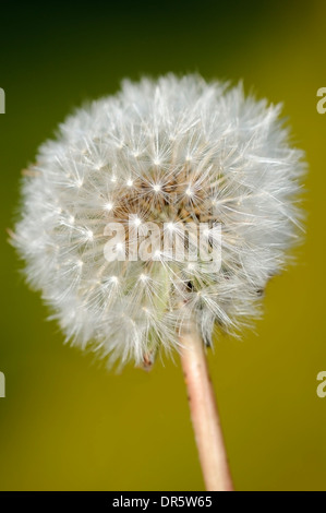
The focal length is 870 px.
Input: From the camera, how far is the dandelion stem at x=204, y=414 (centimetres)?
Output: 13.3
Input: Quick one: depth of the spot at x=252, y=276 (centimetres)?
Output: 13.3
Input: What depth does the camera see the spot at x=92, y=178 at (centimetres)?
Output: 13.4
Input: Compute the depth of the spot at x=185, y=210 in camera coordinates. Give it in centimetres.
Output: 13.0
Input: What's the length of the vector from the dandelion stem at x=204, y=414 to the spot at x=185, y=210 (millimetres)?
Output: 31
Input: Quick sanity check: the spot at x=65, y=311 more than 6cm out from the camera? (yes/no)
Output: yes
